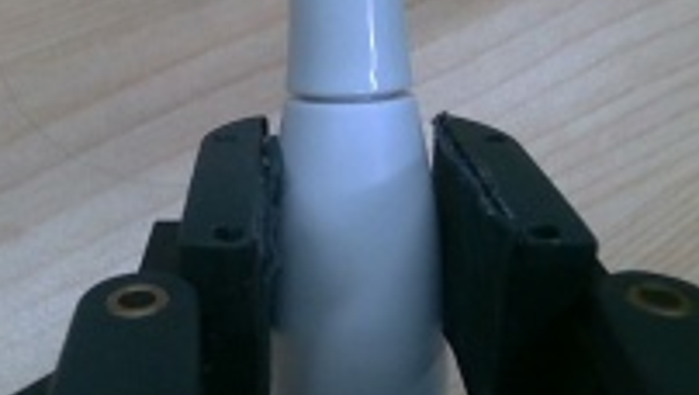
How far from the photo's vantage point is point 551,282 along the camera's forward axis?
0.258 feet

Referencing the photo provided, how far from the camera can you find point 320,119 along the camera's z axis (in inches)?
3.70

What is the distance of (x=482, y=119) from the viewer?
190 millimetres

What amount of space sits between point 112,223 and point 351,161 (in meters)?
0.093

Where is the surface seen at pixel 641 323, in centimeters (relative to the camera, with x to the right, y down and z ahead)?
(2.6, 1.1, 7.1)

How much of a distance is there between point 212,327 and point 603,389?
3.8 centimetres

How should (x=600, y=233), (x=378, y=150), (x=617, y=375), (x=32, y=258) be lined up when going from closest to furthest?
(x=617, y=375) < (x=378, y=150) < (x=32, y=258) < (x=600, y=233)

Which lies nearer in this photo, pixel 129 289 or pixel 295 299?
pixel 129 289

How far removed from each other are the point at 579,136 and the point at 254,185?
12.7 centimetres

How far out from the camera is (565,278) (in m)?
0.079

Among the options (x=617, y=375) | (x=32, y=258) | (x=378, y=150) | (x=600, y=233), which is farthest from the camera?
(x=600, y=233)

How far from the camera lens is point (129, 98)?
176 millimetres

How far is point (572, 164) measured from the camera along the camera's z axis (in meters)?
0.191

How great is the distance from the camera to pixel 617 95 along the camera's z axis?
198mm

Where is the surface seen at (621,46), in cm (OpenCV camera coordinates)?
(7.1, -4.0, 20.2)

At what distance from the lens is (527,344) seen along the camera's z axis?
82 mm

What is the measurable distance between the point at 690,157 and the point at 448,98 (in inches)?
2.47

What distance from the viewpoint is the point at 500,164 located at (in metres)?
0.092

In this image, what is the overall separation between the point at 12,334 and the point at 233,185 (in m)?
0.098

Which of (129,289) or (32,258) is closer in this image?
(129,289)

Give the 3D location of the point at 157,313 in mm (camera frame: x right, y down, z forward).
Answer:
(-18, 11, 69)

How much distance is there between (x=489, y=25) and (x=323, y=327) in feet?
0.412

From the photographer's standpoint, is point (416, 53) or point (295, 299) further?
point (416, 53)
